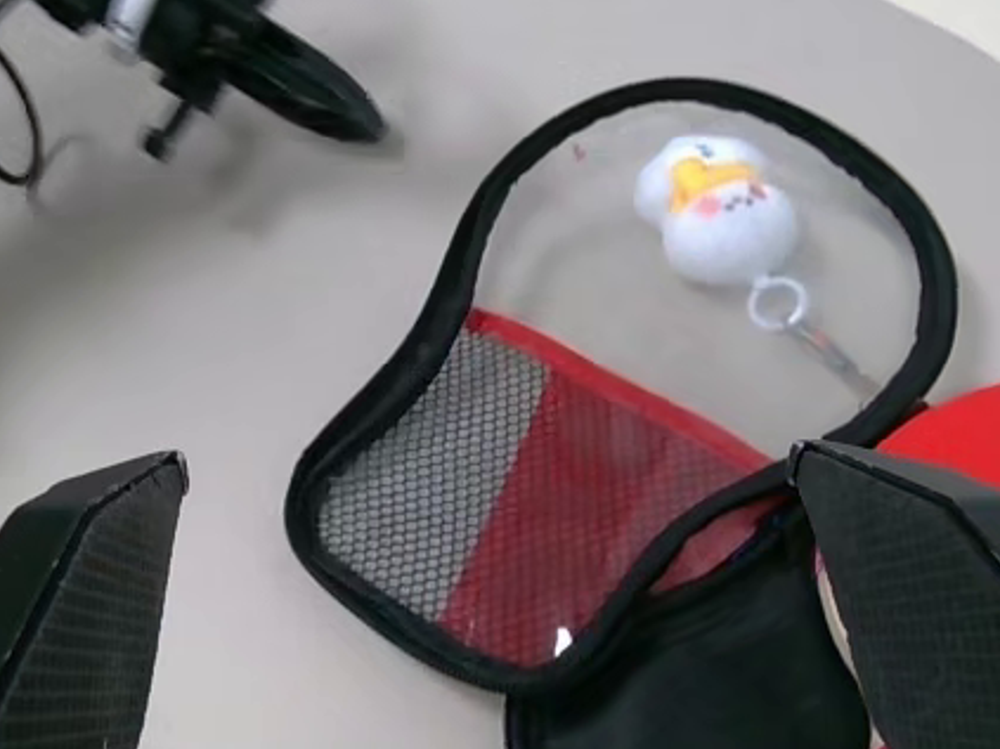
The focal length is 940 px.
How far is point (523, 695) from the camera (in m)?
0.26
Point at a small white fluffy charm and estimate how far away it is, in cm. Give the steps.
Pixel: (726, 223)
Edges: (672, 140), (760, 280)
Span in pixels = √((760 - 672)² + (280 - 140)²) = 165 px
Physical span ≈ 6.9 cm
Depth = focal length × physical span / span in pixels = 940 × 6.9 / 165 = 39.3 cm
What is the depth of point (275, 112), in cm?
43.7
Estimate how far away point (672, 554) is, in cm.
27.8
